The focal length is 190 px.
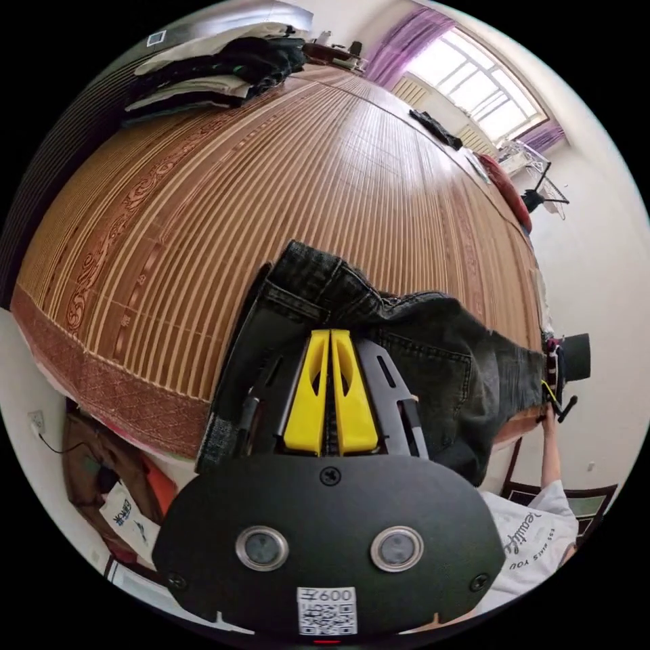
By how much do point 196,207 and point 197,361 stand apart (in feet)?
0.706

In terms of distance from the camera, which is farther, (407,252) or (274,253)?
(407,252)

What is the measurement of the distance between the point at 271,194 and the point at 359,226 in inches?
6.29

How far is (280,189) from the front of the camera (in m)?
0.256

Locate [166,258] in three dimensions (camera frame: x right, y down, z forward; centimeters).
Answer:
(-20.2, -9.0, 17.8)

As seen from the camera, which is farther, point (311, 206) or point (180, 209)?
point (311, 206)

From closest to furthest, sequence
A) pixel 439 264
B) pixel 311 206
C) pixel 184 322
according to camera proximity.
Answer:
pixel 184 322, pixel 311 206, pixel 439 264

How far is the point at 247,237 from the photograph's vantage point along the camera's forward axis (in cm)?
22.4

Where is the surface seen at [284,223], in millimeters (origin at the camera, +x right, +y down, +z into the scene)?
(-63, -156, 249)

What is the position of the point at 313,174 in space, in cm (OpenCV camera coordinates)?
(-2.7, -29.3, 28.7)

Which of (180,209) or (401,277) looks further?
(401,277)

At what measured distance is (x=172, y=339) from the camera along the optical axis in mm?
170

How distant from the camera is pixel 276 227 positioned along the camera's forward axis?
0.243 m

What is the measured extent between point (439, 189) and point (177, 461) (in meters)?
0.906

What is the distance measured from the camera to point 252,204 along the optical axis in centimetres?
23.3

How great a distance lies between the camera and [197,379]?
175mm

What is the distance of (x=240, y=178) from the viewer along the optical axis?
0.230 meters

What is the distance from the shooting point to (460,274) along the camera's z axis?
0.412 metres

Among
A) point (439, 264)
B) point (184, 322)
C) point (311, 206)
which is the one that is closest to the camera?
point (184, 322)

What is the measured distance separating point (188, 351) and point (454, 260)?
576 millimetres

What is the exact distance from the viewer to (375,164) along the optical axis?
1.222 ft

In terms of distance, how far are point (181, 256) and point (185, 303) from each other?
0.206ft

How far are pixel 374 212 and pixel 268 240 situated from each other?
22.9 cm
